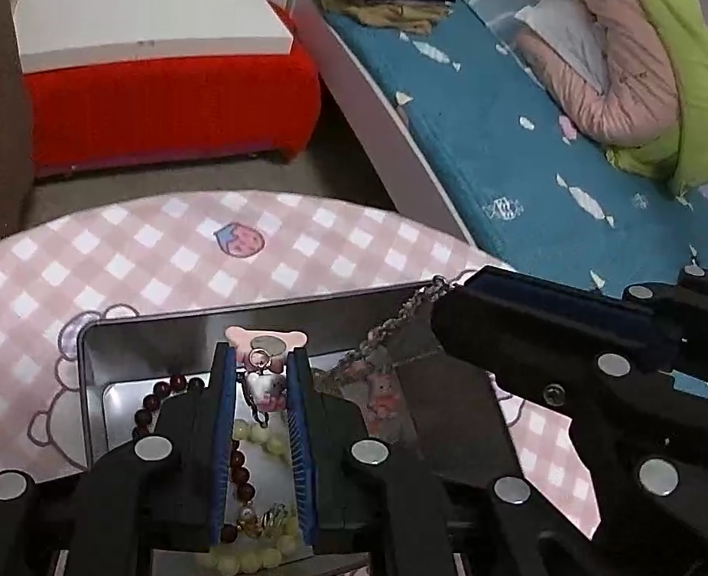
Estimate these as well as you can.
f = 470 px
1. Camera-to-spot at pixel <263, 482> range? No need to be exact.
approximately 19 centimetres
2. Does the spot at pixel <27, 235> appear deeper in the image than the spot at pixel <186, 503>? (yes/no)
yes
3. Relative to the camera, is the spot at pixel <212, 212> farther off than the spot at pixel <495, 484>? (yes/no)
yes
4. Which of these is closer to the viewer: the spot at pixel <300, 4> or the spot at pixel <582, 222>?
the spot at pixel <582, 222>
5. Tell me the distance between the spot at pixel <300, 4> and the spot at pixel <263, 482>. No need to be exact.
approximately 123 centimetres
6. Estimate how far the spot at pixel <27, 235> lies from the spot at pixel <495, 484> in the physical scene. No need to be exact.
approximately 24 centimetres
